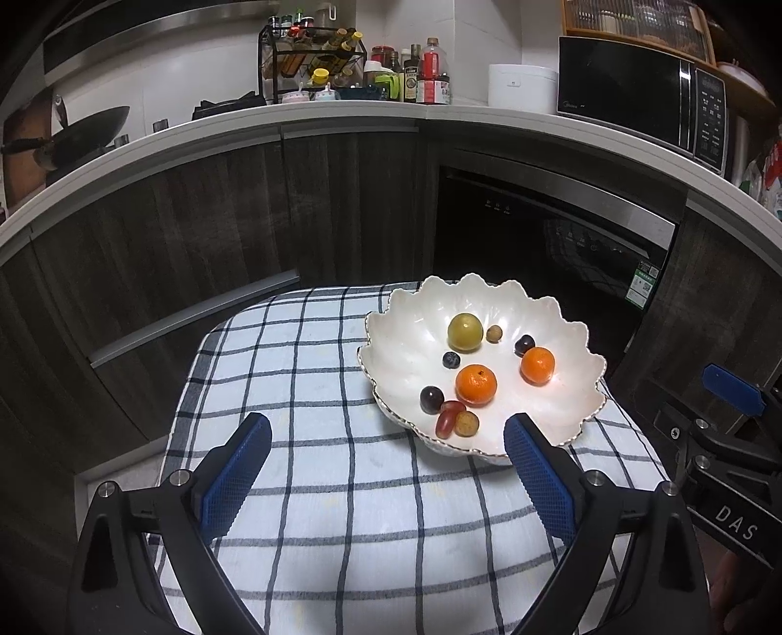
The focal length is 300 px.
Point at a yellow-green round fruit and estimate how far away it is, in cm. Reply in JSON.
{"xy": [465, 329], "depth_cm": 37.6}
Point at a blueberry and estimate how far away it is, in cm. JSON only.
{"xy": [452, 360], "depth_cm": 36.7}
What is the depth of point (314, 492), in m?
0.252
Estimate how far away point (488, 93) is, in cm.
70.6
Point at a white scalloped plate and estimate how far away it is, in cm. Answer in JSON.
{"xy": [400, 358], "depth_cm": 37.4}
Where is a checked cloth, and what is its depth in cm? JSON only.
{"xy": [359, 530], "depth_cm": 22.5}
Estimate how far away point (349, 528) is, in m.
0.225
